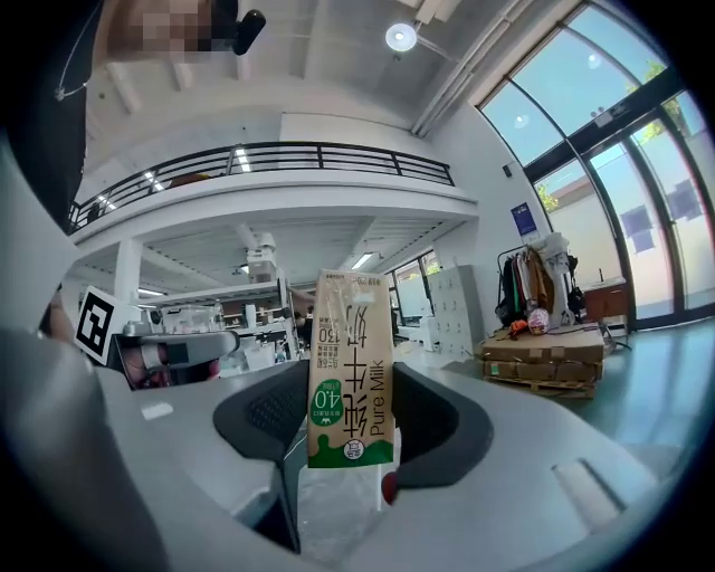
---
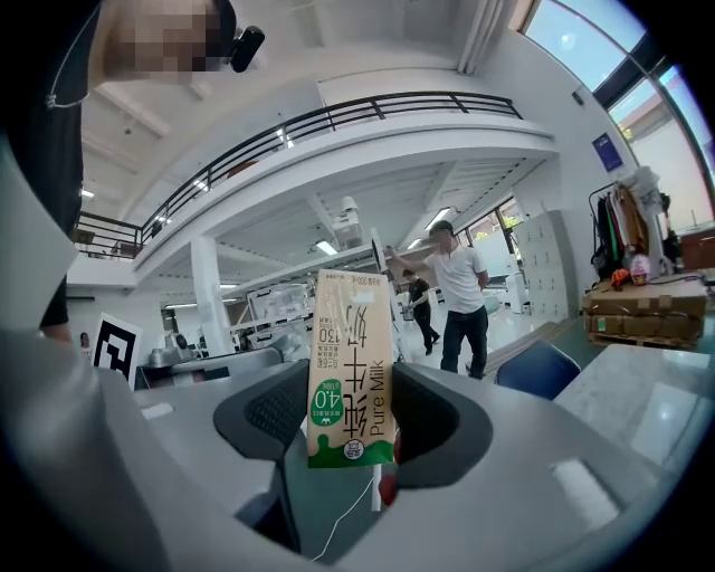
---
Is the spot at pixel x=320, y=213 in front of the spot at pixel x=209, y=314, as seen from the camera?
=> No
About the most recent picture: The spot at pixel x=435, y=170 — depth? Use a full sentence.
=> Measured from the camera, the spot at pixel x=435, y=170 is 6.7 feet away.
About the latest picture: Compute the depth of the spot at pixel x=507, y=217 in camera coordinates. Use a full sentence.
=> In camera coordinates, the spot at pixel x=507, y=217 has a depth of 9.6 feet.
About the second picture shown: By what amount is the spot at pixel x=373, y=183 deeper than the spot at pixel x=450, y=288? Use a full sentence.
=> The additional distance from the camera to the spot at pixel x=373, y=183, beyond the spot at pixel x=450, y=288, is 2.9 feet.
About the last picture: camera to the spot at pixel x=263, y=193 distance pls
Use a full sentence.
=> The camera sees the spot at pixel x=263, y=193 at a depth of 5.0 feet.
